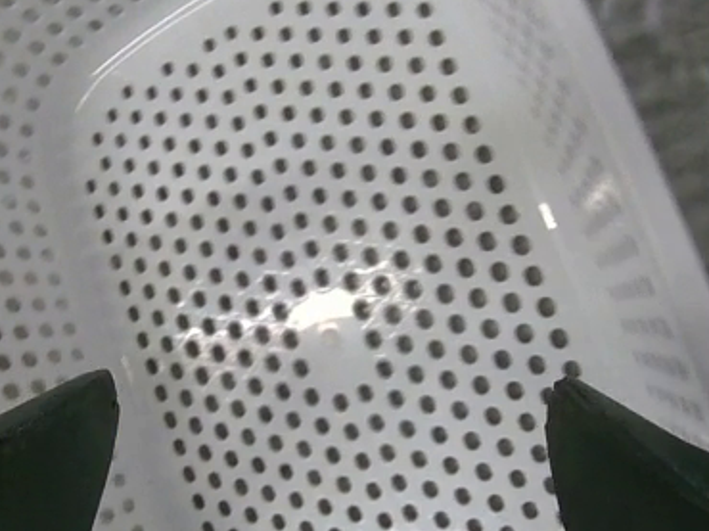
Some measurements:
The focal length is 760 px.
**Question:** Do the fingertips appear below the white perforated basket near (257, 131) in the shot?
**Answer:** Yes.

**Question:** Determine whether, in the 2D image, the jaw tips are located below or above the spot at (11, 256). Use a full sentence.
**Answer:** In the 2D image, the jaw tips are below the spot at (11, 256).

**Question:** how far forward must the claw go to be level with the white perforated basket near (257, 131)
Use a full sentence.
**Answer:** The approach depth from the fingertips to the white perforated basket near (257, 131) is about 6.5 in.

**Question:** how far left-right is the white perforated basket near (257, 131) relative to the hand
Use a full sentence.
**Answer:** Relative to the jaws, the side-to-side position of the white perforated basket near (257, 131) is 1.3 in to the left.

